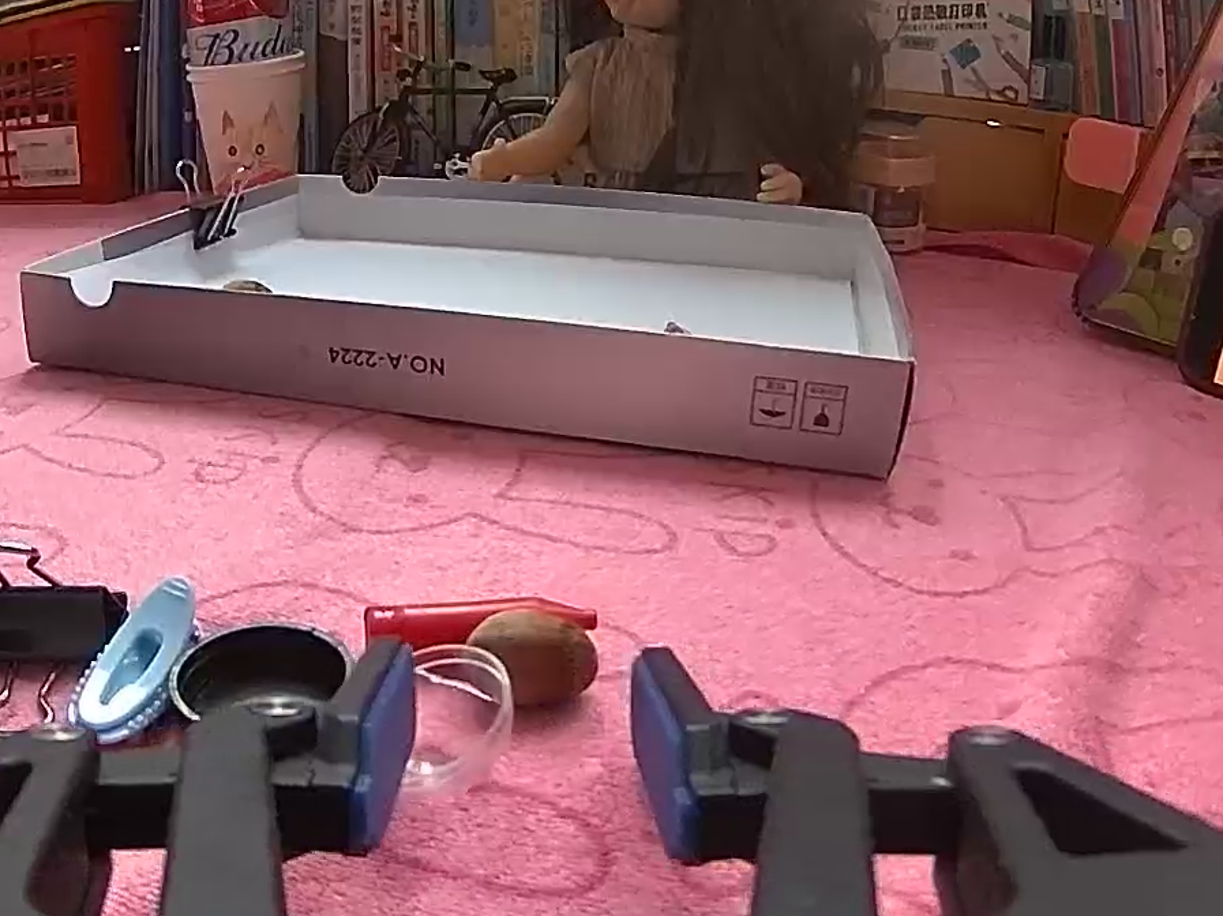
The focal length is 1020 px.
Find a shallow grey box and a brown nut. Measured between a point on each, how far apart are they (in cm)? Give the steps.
Shallow grey box: at (809, 367), depth ≈ 27.4 cm
Brown nut: at (551, 661), depth ≈ 18.4 cm
Offset in the image plane ≈ 9.5 cm
Depth offset = 27.4 − 18.4 = 9.0 cm
Distance = √(offset in the image plane² + depth offset²) = √(9.5² + 9.0²) = 13.1 cm
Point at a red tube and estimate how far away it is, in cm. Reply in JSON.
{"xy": [453, 619], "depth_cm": 19.7}
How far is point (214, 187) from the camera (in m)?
0.65
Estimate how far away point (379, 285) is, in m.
0.46
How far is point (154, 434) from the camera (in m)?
0.30
